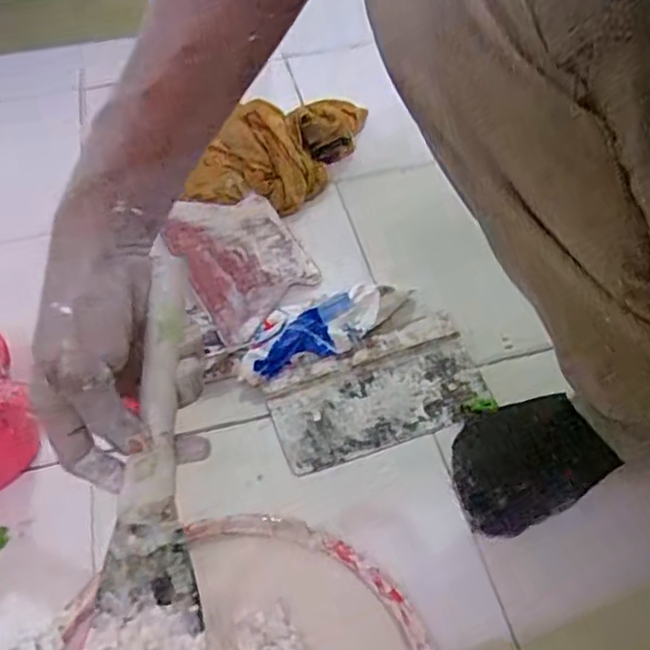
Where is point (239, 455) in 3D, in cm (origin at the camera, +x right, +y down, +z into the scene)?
(-7.3, 11.3, 56.6)

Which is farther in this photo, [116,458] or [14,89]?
[14,89]

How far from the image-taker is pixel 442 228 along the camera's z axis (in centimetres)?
88.4

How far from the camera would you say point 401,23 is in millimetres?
336

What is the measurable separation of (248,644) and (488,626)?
181mm

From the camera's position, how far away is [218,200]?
2.424 ft

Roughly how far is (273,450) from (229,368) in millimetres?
89

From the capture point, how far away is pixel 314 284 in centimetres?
67.9

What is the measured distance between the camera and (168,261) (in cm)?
38.0

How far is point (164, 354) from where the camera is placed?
37.7 centimetres

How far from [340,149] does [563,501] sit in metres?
0.485

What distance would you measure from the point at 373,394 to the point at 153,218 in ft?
0.982

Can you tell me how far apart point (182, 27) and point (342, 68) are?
1.709ft

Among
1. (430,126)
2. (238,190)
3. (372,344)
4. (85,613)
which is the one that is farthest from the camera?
(238,190)

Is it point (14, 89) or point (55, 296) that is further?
point (14, 89)

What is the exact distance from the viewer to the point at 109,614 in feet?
1.278

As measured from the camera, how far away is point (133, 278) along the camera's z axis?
359 millimetres

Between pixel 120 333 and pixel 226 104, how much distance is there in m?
0.144

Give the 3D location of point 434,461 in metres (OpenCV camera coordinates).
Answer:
(0.095, 0.118, 0.567)

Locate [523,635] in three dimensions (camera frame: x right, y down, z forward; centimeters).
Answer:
(14.9, 23.2, 49.0)

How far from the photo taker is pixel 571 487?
1.691ft

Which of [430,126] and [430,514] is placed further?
[430,514]

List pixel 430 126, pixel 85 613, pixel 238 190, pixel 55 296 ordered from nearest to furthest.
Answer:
pixel 55 296
pixel 430 126
pixel 85 613
pixel 238 190
